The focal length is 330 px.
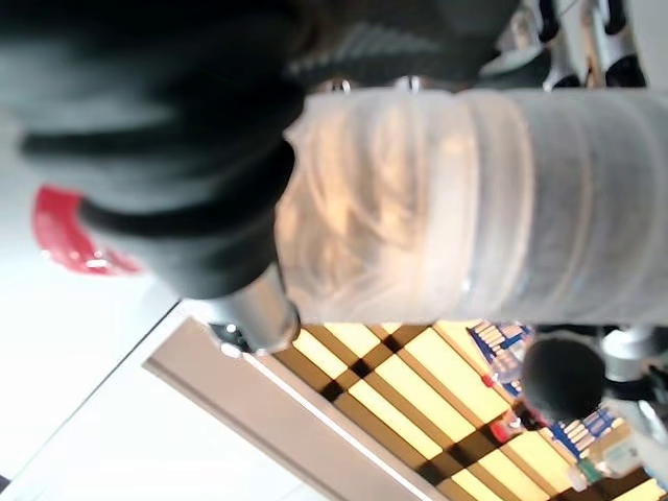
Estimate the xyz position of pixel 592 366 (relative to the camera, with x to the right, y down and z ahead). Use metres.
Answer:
(0.147, 0.054, 0.180)

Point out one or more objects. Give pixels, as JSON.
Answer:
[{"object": "bottle", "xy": [470, 209]}, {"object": "cap", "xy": [73, 234]}]

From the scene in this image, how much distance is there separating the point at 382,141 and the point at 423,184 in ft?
0.059

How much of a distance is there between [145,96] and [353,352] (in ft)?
3.048

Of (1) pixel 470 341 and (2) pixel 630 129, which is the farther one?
(1) pixel 470 341

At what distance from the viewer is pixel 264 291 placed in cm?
11.6

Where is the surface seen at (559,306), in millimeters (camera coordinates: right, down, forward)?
(80, 13, 112)

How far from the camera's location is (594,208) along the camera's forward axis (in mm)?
99

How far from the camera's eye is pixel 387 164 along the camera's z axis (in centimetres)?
10.0

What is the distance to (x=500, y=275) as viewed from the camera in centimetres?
10.6

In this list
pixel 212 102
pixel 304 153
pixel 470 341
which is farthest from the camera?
pixel 470 341

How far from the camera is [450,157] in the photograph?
0.323 ft

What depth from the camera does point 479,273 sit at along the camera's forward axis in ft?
0.352

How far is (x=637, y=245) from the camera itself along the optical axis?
0.102 metres

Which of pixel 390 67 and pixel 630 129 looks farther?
pixel 630 129

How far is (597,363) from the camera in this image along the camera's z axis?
18.1 centimetres

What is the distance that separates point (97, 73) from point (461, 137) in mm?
90

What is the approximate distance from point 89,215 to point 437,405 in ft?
3.319
